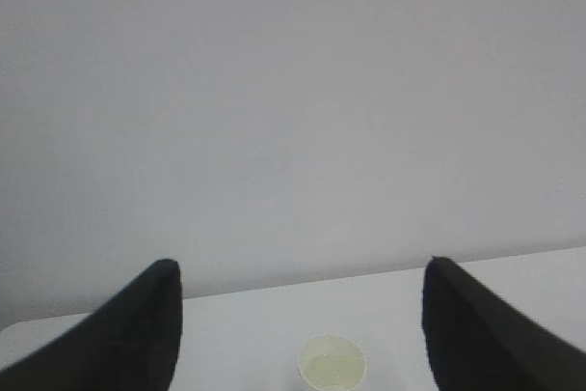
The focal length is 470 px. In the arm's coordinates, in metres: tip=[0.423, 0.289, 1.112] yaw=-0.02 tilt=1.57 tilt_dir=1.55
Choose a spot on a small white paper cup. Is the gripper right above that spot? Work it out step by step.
Small white paper cup: pixel (330, 363)
Spot straight below the gripper: below the image
Offset right in the image ≈ 0.026 m
Offset up in the image ≈ 0.276 m
Image right, in the arm's axes = (cos(yaw), sin(yaw)) = (cos(-0.02), sin(-0.02)) = (1.000, -0.020)
Image up, in the arm's axes = (-sin(yaw), cos(yaw)) = (0.020, 1.000)
Move = offset right × image right + offset up × image up = 0.026 × (1.000, -0.020) + 0.276 × (0.020, 1.000) = (0.032, 0.275) m
Goal = tip + move = (0.423, 0.289) + (0.032, 0.275) = (0.455, 0.564) m
Distance to move = √(0.032² + 0.275²) = 0.277 m
Lined up (within 0.02 m)? 0.277 ≥ 0.02, so no
